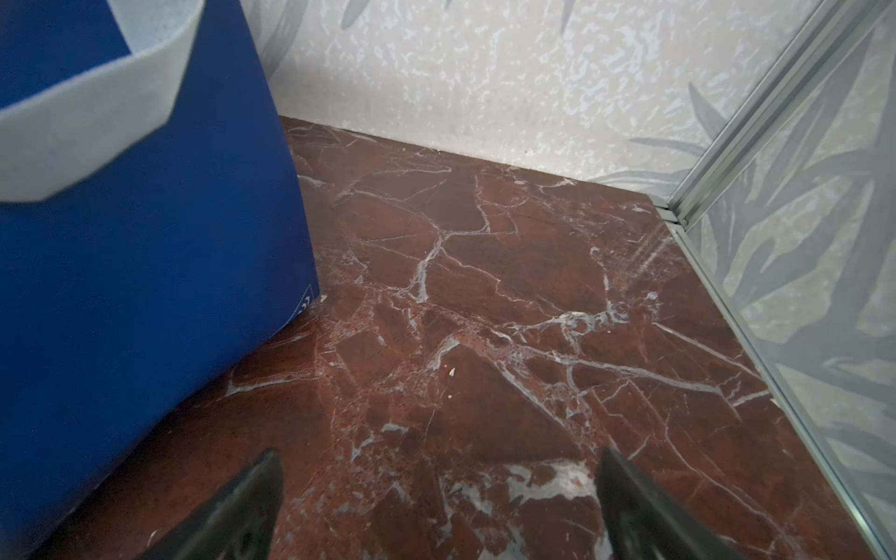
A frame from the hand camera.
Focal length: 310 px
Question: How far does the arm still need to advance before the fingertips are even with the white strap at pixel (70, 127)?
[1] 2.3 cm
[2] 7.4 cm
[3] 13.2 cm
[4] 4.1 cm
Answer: 1

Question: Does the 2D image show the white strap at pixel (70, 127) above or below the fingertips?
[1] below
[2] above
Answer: 2

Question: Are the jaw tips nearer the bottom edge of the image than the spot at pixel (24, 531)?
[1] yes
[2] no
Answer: 2

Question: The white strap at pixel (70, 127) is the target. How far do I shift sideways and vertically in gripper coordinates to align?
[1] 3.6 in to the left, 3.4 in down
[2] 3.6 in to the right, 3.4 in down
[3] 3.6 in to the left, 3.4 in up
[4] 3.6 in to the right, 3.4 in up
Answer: 3

